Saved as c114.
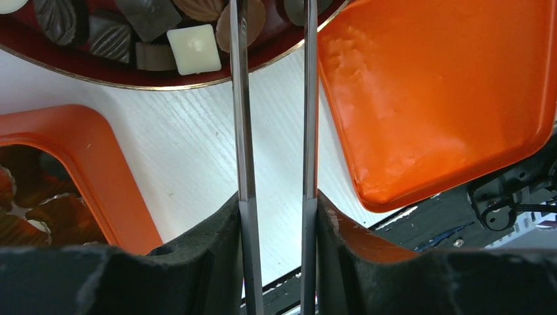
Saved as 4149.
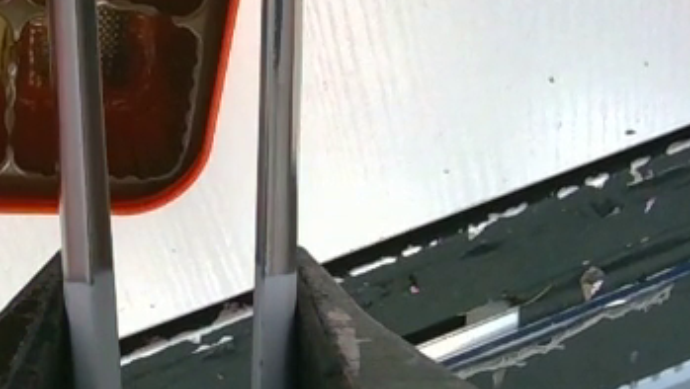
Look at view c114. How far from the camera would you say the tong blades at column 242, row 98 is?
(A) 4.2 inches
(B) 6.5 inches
(A) 4.2 inches
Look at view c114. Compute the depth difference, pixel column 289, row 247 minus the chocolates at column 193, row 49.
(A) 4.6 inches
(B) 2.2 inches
(A) 4.6 inches
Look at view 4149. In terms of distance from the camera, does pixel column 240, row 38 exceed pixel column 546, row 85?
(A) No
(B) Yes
(A) No
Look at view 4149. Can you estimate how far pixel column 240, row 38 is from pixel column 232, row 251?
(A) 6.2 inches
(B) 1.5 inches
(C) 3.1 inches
(C) 3.1 inches
